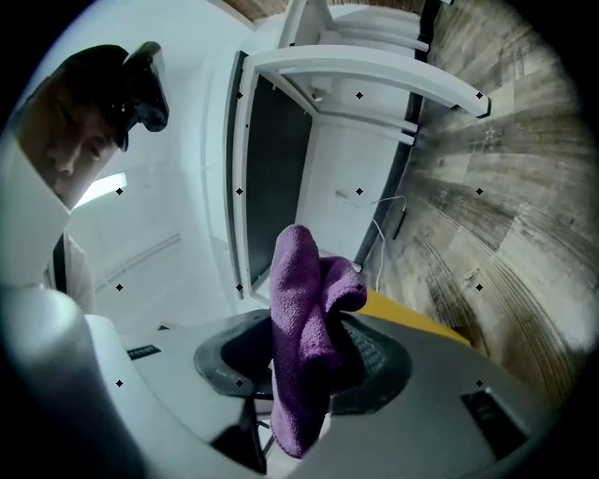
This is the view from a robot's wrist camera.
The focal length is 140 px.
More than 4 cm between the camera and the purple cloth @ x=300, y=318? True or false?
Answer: True.
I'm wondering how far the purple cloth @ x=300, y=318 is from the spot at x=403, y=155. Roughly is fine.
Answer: 117 cm.
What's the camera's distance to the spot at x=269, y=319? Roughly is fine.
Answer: 9 cm.
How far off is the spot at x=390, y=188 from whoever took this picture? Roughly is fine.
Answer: 90 cm.
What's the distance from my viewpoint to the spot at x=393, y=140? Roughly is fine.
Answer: 75 cm.
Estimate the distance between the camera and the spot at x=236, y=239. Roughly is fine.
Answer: 60 cm.
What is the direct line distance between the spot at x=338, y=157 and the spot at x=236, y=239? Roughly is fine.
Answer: 91 cm.
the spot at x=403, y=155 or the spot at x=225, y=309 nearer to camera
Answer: The spot at x=403, y=155.
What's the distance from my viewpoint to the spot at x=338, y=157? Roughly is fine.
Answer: 94 cm.
